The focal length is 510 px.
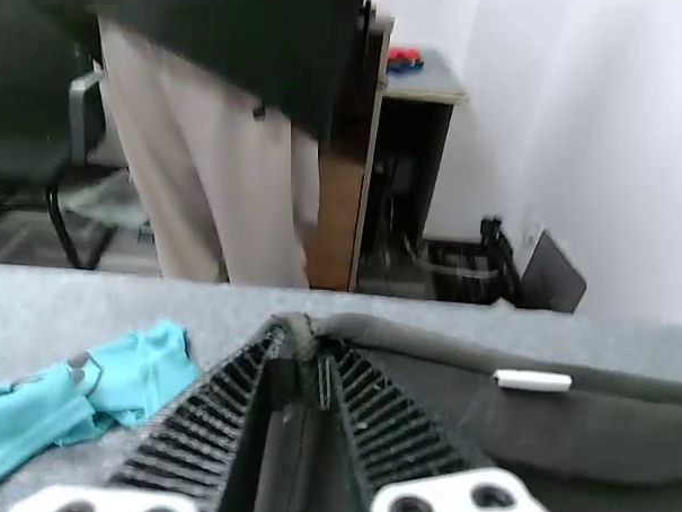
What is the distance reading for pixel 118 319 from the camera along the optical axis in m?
0.603

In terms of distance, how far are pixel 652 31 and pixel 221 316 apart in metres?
0.891

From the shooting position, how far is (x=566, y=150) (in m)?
1.256

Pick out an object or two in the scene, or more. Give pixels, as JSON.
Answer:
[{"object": "turquoise shirt", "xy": [78, 394]}, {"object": "person", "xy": [224, 134]}]

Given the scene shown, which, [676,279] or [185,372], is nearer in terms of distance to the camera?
[185,372]

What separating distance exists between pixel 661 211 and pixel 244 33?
0.829m

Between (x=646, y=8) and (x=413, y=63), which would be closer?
(x=646, y=8)

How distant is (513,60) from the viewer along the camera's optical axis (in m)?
1.349

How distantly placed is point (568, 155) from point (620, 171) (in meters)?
0.180

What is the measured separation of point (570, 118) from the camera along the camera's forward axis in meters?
1.211

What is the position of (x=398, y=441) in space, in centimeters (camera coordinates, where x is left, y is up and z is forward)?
(-1.0, -3.2, 9.0)

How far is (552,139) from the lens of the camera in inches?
51.23

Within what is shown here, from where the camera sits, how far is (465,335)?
597mm

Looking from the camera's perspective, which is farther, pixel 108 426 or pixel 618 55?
pixel 618 55

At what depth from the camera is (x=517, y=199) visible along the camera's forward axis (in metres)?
1.564

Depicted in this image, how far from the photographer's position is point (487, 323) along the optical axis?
61.8cm

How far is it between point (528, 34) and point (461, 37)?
19.1cm

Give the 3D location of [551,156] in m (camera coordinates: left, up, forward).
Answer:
(-0.535, 0.254, 1.326)
